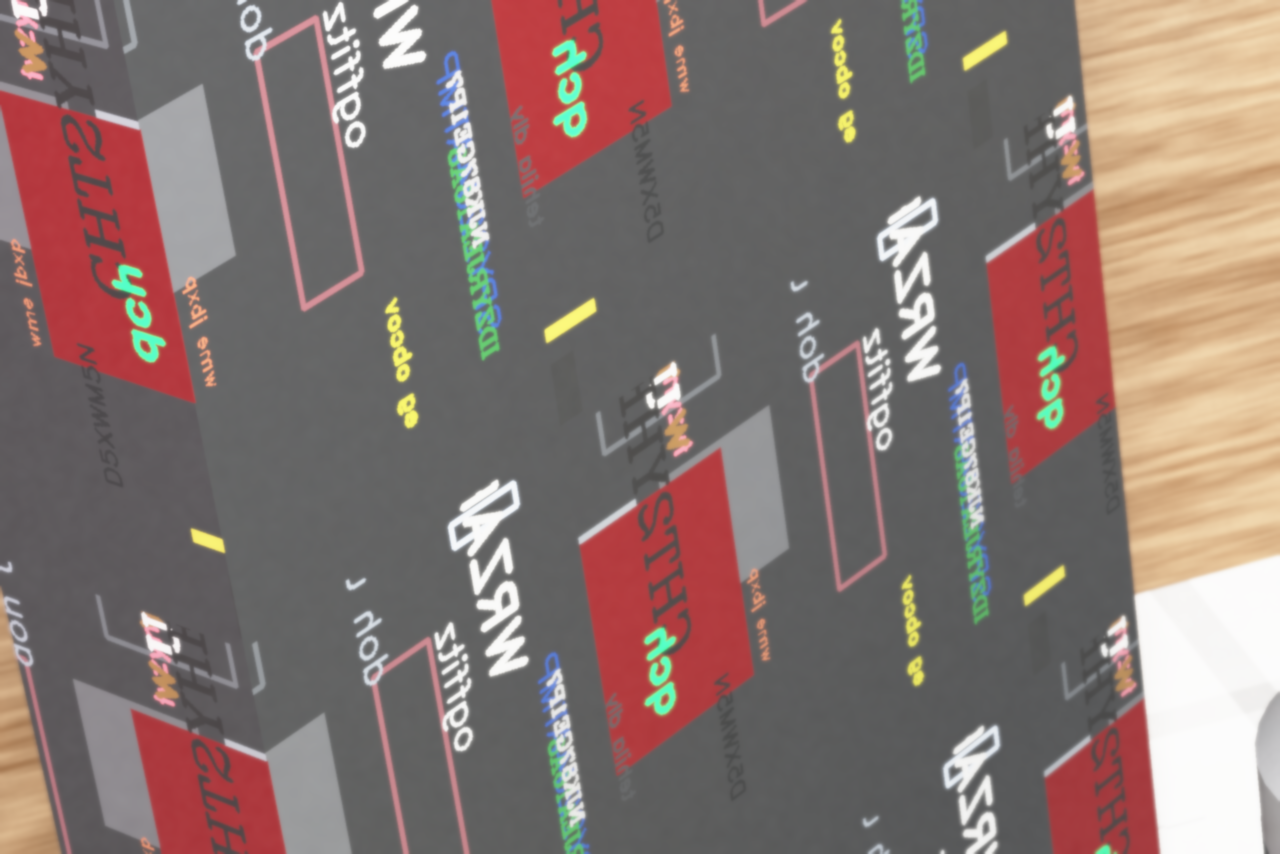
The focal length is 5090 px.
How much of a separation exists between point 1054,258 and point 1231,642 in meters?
0.19

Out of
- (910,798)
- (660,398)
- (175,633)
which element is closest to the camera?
(175,633)

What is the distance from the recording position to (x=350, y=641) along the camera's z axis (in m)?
0.70

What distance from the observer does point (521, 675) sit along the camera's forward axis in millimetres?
732

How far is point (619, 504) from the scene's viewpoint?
2.428ft

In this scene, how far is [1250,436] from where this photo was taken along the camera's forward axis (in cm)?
116.5

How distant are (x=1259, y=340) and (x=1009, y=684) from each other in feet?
1.12

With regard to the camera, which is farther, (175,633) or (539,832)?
(539,832)

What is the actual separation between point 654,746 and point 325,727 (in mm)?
73

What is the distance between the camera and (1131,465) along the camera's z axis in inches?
45.64

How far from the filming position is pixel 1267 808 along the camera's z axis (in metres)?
0.76

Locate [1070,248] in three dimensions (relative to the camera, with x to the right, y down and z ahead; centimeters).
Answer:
(6.9, -2.8, 81.1)

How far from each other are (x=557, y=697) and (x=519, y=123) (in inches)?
3.50

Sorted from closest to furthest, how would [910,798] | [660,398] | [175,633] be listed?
1. [175,633]
2. [660,398]
3. [910,798]

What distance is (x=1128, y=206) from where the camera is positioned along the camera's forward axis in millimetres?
1129

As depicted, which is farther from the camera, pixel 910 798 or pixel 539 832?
pixel 910 798

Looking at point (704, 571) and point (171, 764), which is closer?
point (171, 764)

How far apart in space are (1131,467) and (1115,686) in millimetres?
312

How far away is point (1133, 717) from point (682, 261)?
160 millimetres

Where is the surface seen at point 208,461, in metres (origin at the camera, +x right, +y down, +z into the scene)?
(-0.057, 0.005, 0.673)

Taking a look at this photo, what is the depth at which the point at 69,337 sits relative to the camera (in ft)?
2.23

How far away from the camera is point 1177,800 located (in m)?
0.93

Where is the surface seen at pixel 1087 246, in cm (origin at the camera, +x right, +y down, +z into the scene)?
(7.2, -2.9, 81.4)
